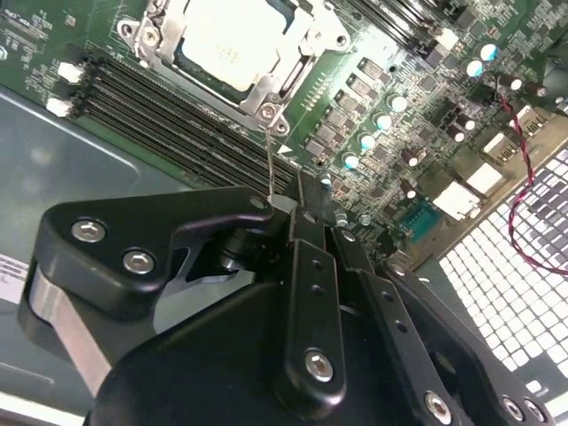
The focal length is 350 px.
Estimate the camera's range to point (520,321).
That's 6.0 inches.
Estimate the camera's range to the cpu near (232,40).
That's 6.9 inches.
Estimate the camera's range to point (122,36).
That's 7.1 inches.
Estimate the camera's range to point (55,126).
That's 7.7 inches.
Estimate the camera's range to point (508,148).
That's 7.8 inches.
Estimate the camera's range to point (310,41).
That's 7.0 inches.
